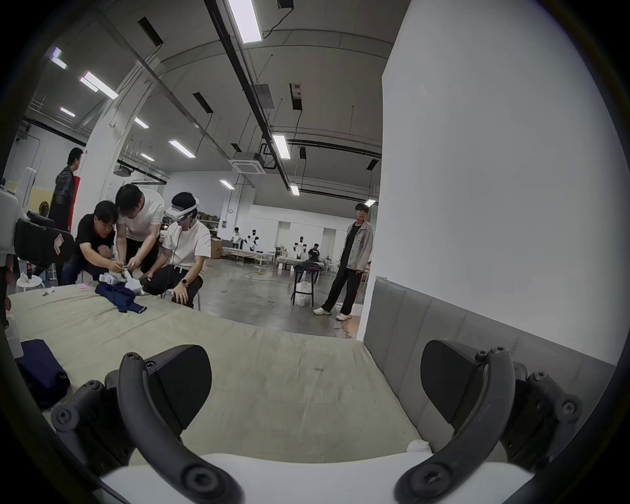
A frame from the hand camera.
Is the spot at pixel (214,311) nearer than 10 ft to the camera or not? Answer: Yes
Guess how far the spot at pixel (416,374) is from the lens. Answer: 1.4 ft
Estimate how far from the lens the spot at pixel (306,404) is. Answer: 1.5 ft
From the camera's point of view, is the spot at pixel (351,410) or the spot at pixel (271,108) farther away? Answer: The spot at pixel (271,108)
How far does the camera sit from the spot at pixel (241,185)? Answer: 28.4 ft
The spot at pixel (332,116) closer than 10 ft to the lens? Answer: No
How far from the spot at pixel (416,374) is the spot at pixel (351,410)? Answer: 0.7 ft
